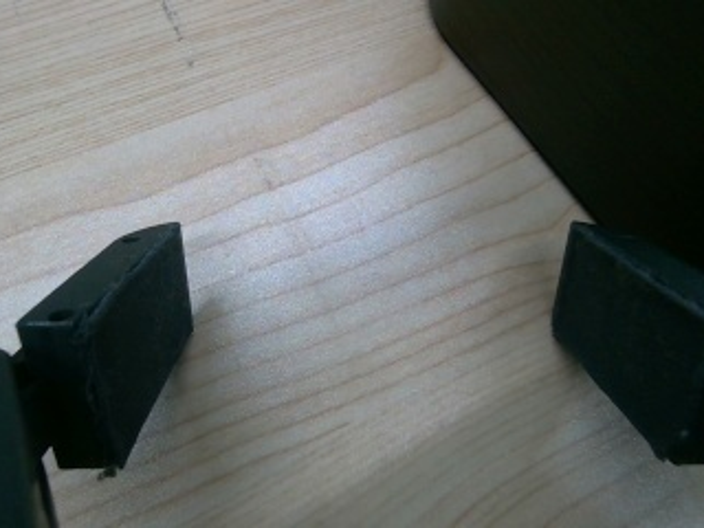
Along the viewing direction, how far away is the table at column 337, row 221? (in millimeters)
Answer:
111mm
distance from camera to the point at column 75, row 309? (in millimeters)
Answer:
62mm
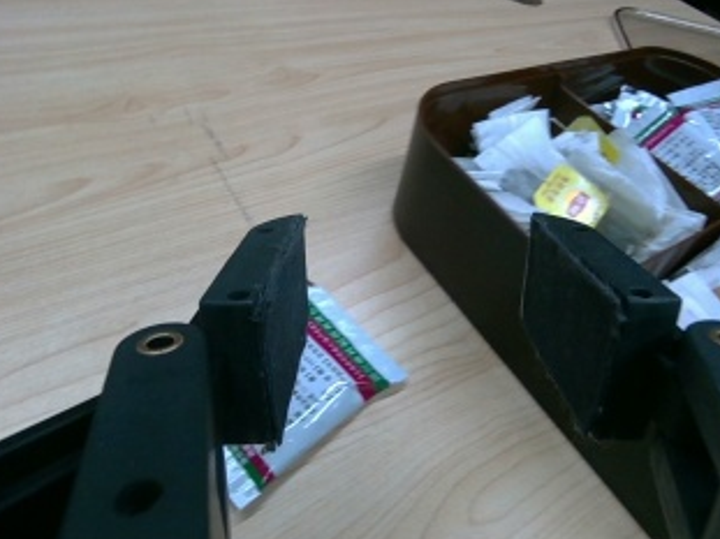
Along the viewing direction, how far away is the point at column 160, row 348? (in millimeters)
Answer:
76mm
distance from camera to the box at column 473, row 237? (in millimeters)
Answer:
211mm
